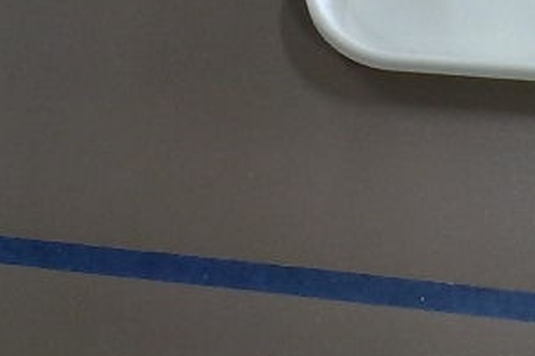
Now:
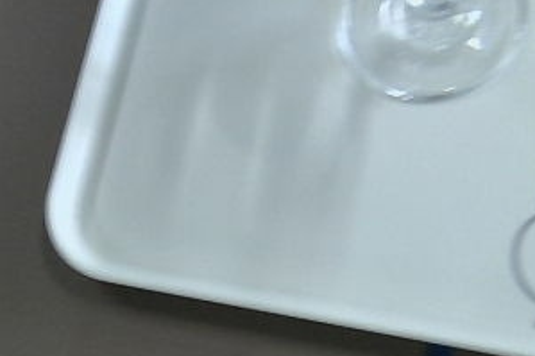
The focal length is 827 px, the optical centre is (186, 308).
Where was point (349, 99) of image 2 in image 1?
out of view
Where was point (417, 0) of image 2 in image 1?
out of view
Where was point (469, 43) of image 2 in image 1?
out of view
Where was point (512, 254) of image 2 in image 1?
out of view
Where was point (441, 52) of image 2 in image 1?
out of view
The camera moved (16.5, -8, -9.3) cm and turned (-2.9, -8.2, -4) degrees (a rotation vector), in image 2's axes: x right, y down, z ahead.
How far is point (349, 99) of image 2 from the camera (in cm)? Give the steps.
In image 1: out of view, so can't triangulate
Depth ≈ 33.5 cm
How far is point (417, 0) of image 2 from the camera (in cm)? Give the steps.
In image 1: out of view, so can't triangulate
Depth ≈ 33.0 cm
